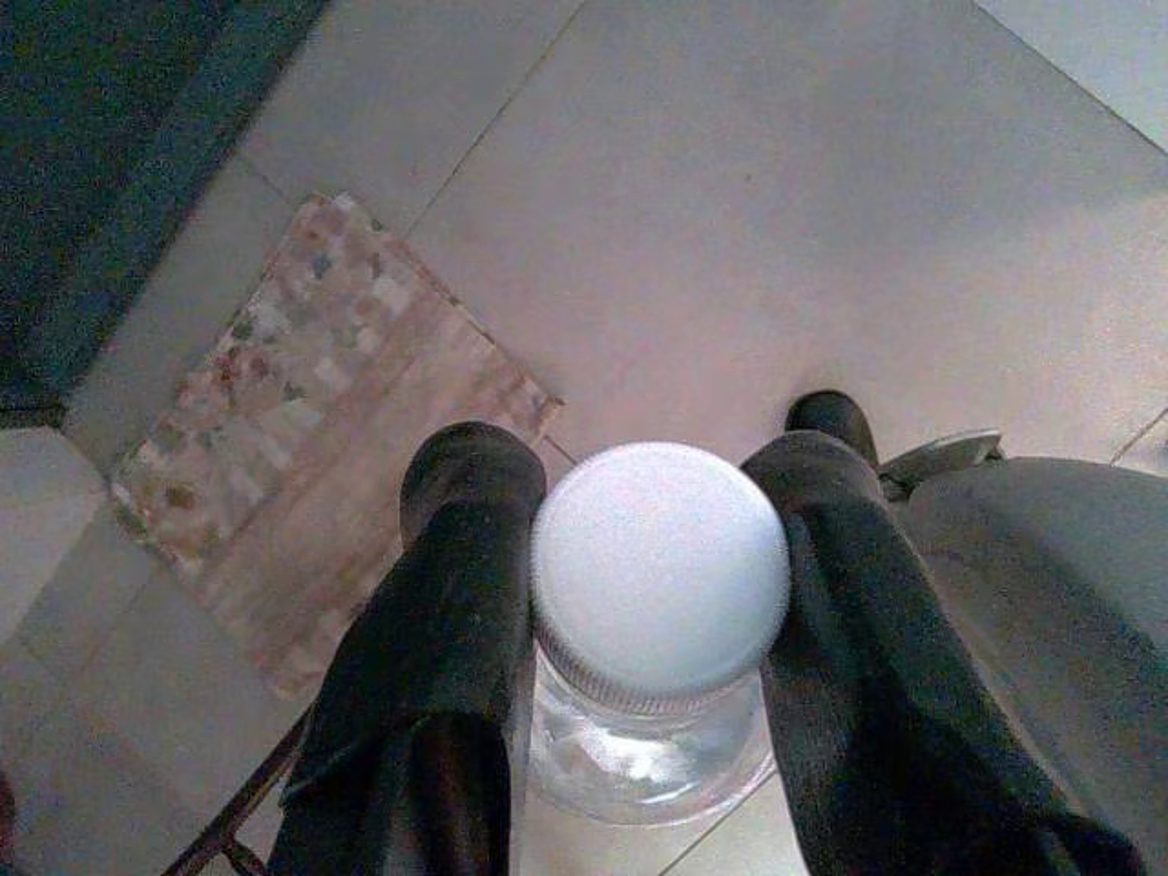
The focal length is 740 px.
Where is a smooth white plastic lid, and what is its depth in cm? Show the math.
Position in the image: (659, 552)
Edge pixels: (660, 444), (660, 699)
Size in the image = 699 - 444 = 255 px
Real size ≈ 2.8 cm
Depth = focal length × real size / size in the image = 740 × 2.8 / 255 = 8.1 cm
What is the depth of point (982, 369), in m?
0.58
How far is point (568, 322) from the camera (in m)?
0.65
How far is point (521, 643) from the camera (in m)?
0.07
